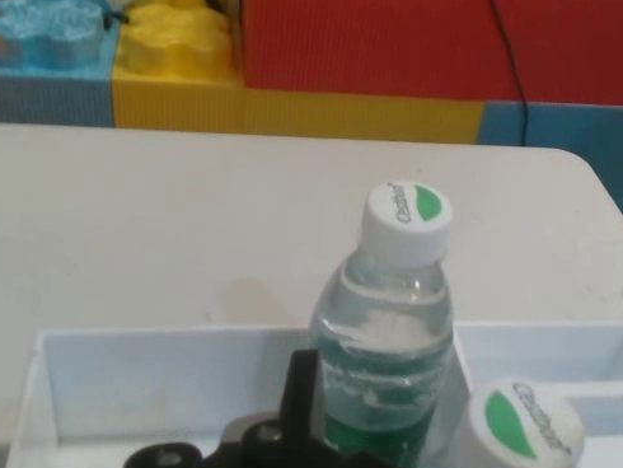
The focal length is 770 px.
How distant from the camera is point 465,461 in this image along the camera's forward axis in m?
0.207

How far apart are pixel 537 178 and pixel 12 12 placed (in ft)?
2.129

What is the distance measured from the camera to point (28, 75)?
894mm

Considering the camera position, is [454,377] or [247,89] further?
[247,89]

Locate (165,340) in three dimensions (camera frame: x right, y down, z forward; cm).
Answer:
(-6.8, 5.0, 36.6)

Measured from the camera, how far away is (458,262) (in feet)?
1.815

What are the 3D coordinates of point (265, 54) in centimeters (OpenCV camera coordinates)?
(-5.4, -20.9, 89.8)

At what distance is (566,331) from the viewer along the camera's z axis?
0.398 meters

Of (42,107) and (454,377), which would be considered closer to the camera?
(454,377)

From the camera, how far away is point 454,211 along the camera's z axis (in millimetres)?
601

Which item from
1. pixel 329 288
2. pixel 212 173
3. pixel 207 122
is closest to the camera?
pixel 329 288

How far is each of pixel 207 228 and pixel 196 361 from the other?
19.0cm

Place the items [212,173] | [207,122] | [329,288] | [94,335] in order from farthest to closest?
[207,122] → [212,173] → [94,335] → [329,288]

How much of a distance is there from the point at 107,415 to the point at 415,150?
0.372 metres

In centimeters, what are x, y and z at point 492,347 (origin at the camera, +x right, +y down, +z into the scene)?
(9.4, 5.9, 39.7)

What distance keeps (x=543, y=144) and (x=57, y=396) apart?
2.599 ft

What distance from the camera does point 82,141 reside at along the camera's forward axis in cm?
62.1

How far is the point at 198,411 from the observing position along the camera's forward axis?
0.398 metres

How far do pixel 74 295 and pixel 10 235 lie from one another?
0.074m

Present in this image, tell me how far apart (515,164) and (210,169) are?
264 mm

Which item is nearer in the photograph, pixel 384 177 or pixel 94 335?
pixel 94 335

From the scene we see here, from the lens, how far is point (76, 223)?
54.2cm

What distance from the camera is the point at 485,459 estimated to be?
0.201m
